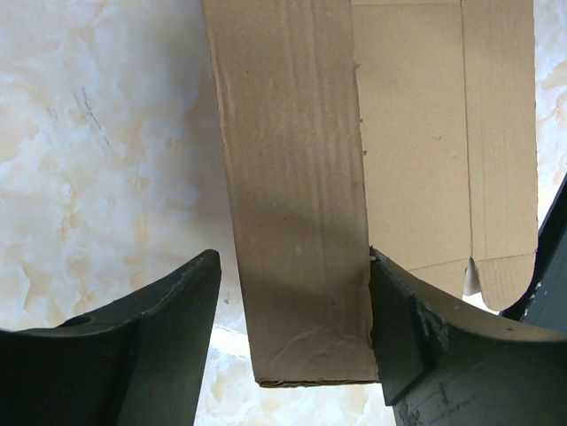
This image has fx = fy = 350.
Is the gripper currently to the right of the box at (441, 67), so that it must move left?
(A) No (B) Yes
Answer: A
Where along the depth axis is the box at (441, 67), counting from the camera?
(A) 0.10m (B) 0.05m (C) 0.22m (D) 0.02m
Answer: C
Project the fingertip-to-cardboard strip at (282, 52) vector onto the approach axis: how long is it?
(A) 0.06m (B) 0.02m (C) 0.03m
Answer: C
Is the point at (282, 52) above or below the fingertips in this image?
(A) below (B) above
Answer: B
